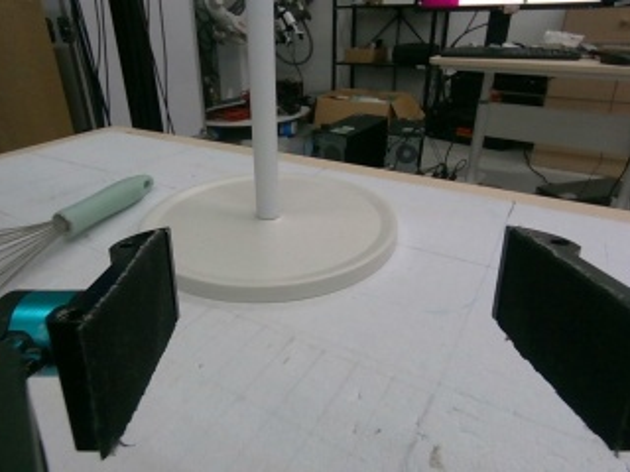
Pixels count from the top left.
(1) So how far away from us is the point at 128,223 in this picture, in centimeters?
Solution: roughly 36.7 centimeters
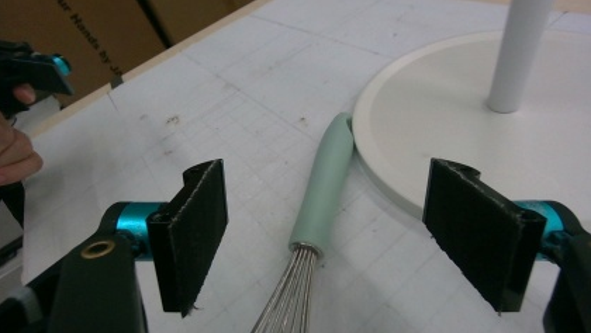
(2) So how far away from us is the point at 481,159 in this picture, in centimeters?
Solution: roughly 18.7 centimeters
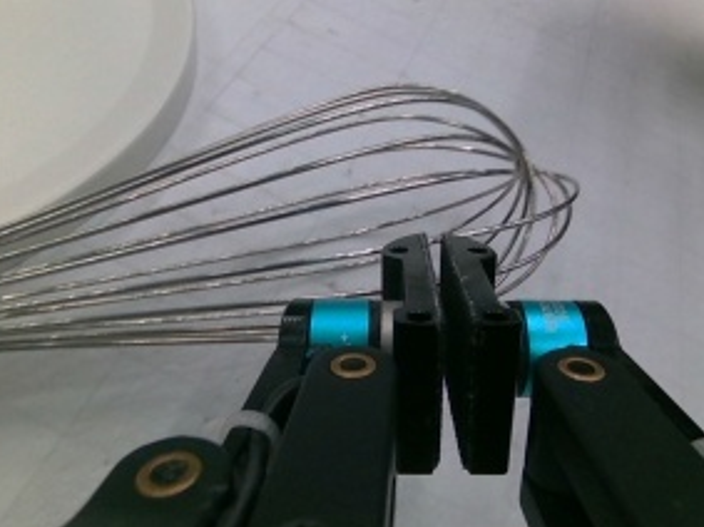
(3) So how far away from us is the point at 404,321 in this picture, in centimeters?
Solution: roughly 7.3 centimeters
